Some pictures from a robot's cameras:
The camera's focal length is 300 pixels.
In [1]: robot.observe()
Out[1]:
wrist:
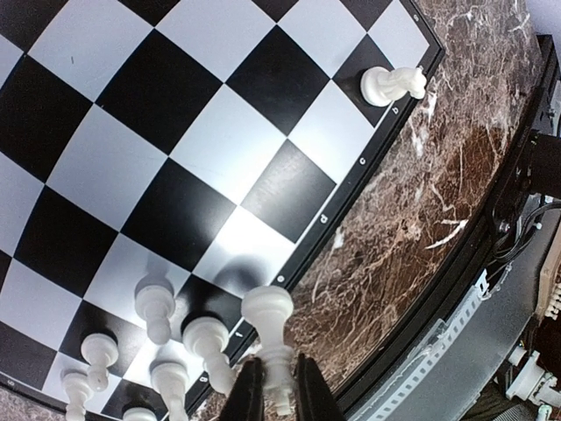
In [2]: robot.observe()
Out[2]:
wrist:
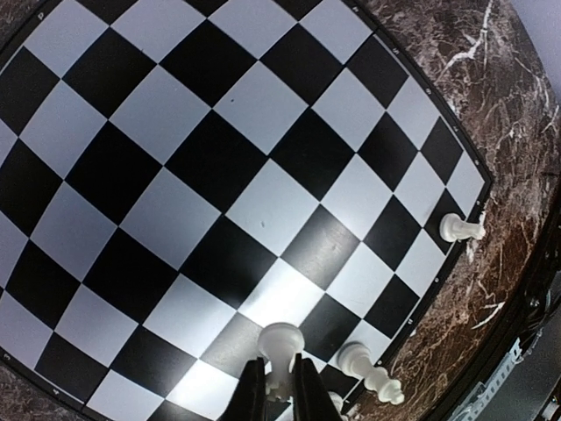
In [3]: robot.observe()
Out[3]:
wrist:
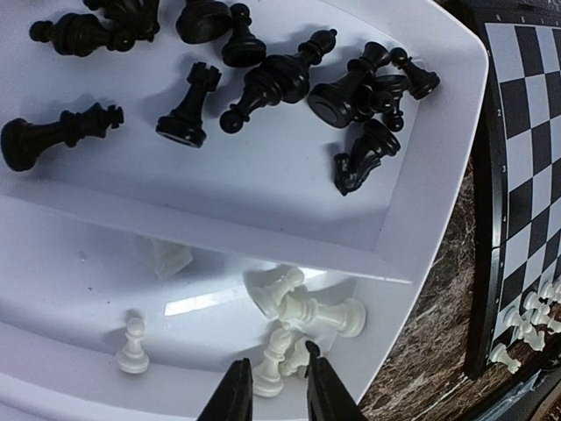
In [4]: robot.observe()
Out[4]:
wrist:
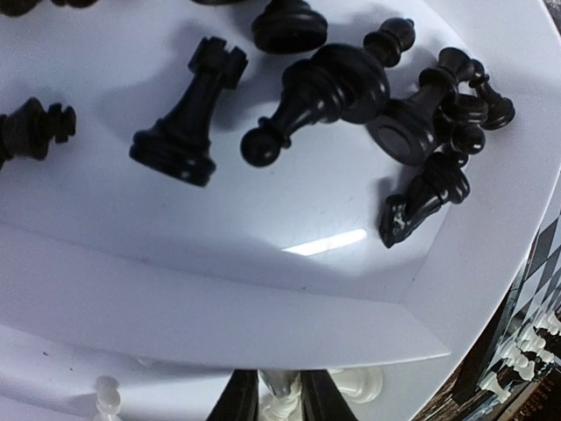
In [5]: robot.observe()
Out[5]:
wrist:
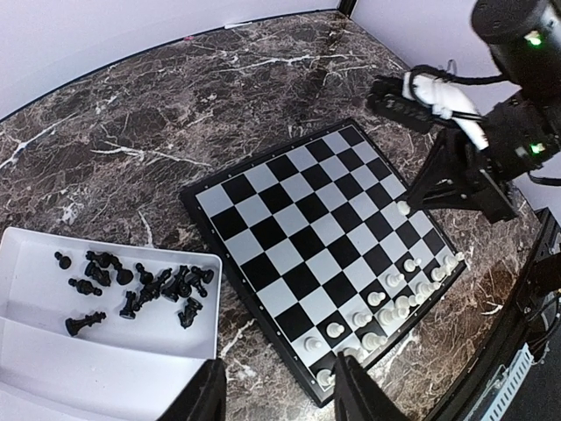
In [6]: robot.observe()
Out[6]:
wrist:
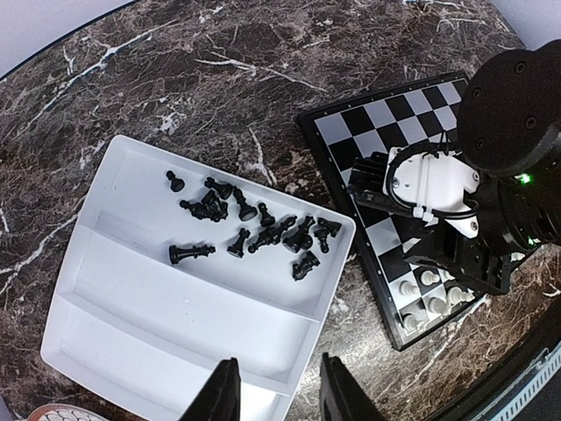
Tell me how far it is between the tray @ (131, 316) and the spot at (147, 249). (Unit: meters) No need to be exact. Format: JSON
{"result_m": 0.07}
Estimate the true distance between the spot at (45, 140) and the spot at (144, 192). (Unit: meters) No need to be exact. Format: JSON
{"result_m": 0.18}
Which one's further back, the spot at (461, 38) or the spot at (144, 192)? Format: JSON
{"result": "spot at (461, 38)"}
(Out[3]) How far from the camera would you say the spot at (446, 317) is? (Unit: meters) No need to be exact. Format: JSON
{"result_m": 0.17}
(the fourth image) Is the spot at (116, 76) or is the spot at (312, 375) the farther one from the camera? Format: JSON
{"result": "spot at (312, 375)"}
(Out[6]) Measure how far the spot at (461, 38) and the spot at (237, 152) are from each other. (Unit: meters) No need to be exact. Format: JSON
{"result_m": 0.43}
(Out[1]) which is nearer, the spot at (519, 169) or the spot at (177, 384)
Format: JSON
{"result": "spot at (177, 384)"}
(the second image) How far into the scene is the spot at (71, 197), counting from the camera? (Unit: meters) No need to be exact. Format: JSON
{"result_m": 0.11}
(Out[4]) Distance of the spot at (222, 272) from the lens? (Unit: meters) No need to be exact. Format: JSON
{"result_m": 0.08}
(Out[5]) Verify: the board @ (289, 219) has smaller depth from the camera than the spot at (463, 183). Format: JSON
{"result": false}
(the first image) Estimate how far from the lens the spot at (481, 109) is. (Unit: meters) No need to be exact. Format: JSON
{"result_m": 0.19}
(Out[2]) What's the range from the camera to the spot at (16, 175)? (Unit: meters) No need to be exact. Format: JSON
{"result_m": 0.10}
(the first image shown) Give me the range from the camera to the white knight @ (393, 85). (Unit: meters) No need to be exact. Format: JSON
{"result_m": 0.11}
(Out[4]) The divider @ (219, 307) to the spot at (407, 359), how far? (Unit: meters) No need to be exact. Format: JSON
{"result_m": 0.06}
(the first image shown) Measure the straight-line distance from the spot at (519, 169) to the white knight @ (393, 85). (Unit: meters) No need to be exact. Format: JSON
{"result_m": 0.22}
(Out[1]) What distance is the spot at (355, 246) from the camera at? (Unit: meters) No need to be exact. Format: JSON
{"result_m": 0.16}
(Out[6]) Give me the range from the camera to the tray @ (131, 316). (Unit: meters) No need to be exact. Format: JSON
{"result_m": 0.28}
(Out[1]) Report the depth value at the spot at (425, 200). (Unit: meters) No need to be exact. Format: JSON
{"result_m": 0.18}
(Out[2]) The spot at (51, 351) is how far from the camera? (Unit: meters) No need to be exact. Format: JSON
{"result_m": 0.11}
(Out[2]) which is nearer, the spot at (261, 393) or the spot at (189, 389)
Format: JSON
{"result": "spot at (261, 393)"}
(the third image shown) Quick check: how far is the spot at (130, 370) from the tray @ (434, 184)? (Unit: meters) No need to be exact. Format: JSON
{"result_m": 0.15}
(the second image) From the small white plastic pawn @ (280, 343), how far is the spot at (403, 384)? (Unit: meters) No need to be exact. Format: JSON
{"result_m": 0.16}
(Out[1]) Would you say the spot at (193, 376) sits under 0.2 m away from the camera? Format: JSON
{"result": true}
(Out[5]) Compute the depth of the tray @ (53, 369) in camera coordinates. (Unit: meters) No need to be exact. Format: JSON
{"result_m": 0.23}
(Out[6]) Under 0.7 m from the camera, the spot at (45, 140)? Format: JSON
{"result": true}
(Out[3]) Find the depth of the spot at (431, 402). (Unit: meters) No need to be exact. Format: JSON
{"result_m": 0.21}
